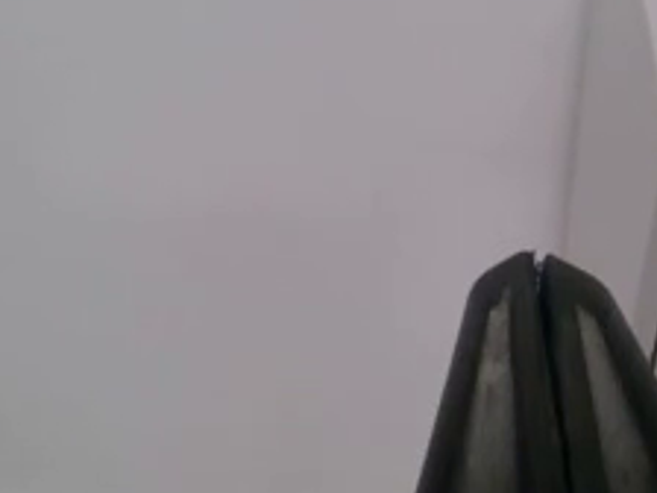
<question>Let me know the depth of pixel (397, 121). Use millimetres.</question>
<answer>515</answer>
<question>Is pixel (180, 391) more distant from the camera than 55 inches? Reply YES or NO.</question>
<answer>NO</answer>
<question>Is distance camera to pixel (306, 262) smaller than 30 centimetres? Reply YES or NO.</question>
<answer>NO</answer>
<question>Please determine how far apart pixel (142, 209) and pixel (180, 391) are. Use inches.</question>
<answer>6.0</answer>
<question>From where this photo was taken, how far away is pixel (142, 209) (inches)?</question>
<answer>22.6</answer>
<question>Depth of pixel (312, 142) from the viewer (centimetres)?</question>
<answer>53.1</answer>
